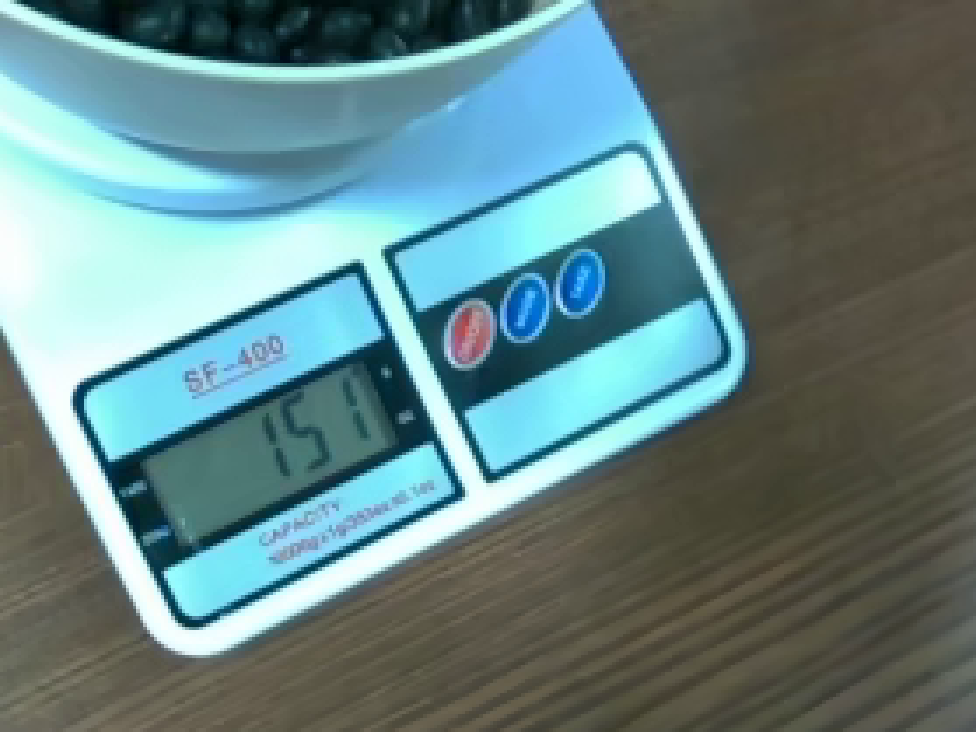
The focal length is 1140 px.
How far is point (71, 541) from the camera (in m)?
0.249
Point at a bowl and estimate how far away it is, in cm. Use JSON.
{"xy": [176, 99], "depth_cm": 16.8}
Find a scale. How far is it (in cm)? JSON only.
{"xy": [348, 337], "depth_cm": 24.3}
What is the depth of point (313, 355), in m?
0.241
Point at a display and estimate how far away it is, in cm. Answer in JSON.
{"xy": [302, 436], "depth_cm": 24.0}
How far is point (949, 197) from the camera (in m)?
0.297
